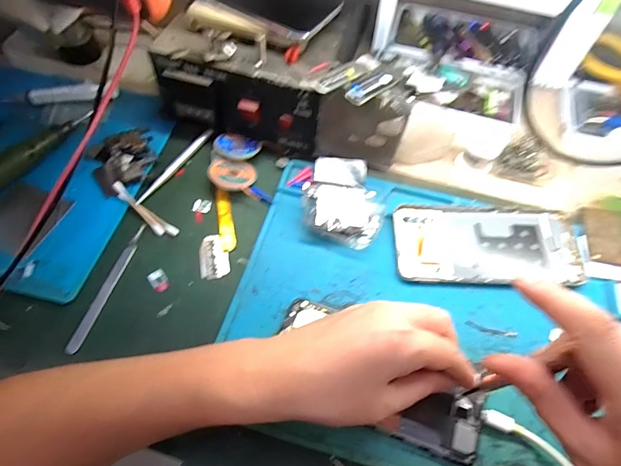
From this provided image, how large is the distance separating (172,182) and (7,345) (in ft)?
0.618

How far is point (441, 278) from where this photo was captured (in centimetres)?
32.9

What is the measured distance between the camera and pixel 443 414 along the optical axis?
0.264 m

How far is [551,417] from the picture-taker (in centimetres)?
18.8

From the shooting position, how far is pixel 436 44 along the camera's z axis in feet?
1.574

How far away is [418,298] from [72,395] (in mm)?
255

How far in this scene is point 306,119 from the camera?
36.2 centimetres

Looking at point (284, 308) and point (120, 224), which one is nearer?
point (284, 308)

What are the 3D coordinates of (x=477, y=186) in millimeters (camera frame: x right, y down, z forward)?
(173, -47, 399)

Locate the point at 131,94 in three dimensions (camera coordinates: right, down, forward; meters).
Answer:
(-0.198, -0.153, 0.425)

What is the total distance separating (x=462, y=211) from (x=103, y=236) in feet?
1.084

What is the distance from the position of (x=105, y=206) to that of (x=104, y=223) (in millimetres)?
18

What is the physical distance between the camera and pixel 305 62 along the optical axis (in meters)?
0.351

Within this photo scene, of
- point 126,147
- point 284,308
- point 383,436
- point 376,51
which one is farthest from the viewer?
point 376,51

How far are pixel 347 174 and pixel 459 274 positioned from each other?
133mm

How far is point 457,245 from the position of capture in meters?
0.344

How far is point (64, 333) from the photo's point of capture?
28.7cm

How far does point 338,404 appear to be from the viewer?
0.209 metres

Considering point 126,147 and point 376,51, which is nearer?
point 126,147

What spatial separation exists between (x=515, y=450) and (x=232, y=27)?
0.404 metres

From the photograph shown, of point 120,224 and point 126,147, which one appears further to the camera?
point 126,147

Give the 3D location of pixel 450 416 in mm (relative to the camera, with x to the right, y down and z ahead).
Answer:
(98, 130, 264)

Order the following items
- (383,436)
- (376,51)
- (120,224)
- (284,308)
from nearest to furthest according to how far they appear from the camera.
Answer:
(383,436), (284,308), (120,224), (376,51)
